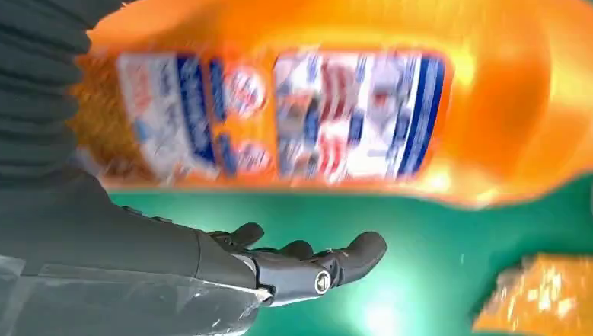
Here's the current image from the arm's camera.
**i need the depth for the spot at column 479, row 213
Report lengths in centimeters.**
19.8 centimeters

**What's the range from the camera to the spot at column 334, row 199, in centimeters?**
20.0 centimeters

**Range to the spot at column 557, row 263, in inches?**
8.4 inches

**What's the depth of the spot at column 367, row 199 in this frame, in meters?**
0.198 meters

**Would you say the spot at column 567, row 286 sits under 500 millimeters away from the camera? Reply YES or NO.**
YES

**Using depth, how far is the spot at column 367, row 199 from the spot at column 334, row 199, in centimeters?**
2.0 centimeters

